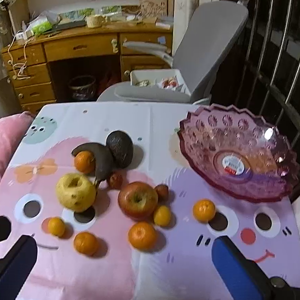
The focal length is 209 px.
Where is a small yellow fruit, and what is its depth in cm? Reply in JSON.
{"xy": [162, 216], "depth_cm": 33.6}
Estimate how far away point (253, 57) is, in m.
0.65
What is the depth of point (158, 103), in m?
0.58
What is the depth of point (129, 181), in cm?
41.7
